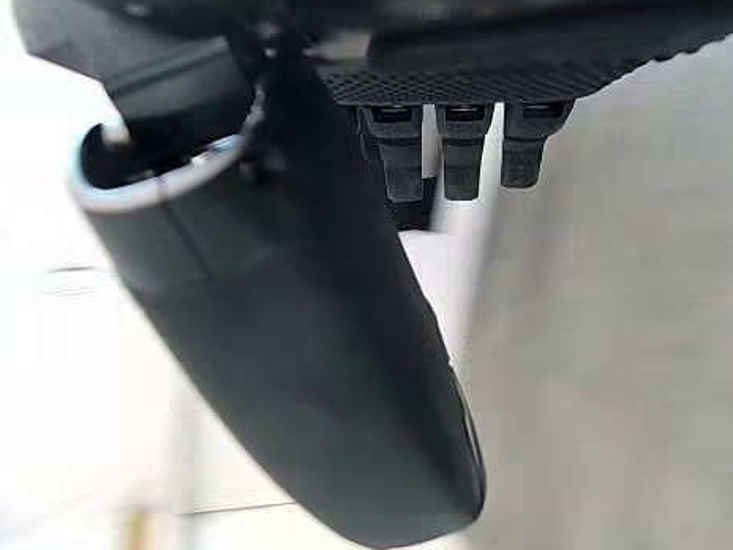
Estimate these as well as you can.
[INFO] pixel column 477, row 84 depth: 72 mm.
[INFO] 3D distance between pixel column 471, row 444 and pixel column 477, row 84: 59 mm.
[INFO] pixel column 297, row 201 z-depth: 52 mm.
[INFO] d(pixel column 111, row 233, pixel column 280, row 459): 35 mm.
